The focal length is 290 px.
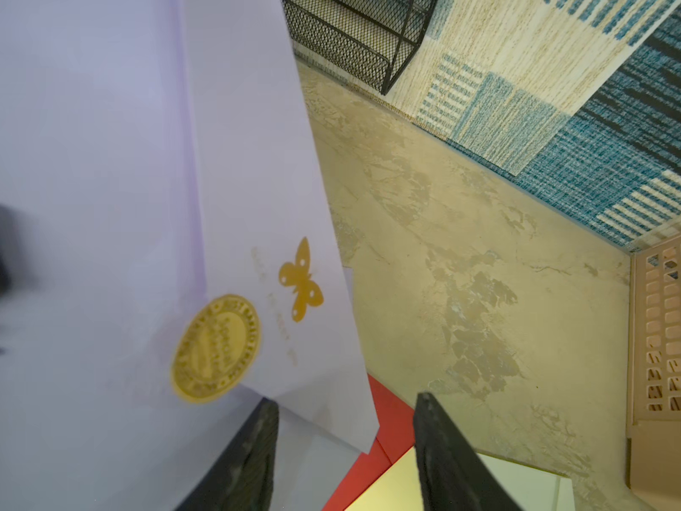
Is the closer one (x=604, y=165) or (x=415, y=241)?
(x=415, y=241)

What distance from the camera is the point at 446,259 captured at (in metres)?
0.38

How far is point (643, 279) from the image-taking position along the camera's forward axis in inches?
15.93

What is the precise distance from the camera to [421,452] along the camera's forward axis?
8.9 cm

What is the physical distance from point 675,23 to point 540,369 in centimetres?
37.7

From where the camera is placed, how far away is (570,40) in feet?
1.12

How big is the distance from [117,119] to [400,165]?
1.353ft

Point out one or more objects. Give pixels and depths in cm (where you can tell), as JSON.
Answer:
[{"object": "lilac envelope", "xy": [76, 155], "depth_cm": 5.8}, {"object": "round gold seal", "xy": [215, 348]}, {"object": "gold butterfly sign", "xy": [301, 278]}]

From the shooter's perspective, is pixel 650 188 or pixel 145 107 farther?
pixel 650 188

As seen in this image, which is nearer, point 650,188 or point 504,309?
point 504,309

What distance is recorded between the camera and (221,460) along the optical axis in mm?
69

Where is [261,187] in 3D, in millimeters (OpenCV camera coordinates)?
(-26, -21, 95)

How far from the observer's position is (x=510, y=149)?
0.46m

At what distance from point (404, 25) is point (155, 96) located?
44.9 cm

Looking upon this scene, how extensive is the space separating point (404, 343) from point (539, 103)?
0.37 m

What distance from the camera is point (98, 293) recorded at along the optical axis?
6.2cm

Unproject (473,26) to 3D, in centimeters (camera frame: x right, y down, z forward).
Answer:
(17.9, -28.8, 37.9)

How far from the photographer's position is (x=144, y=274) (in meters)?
0.07
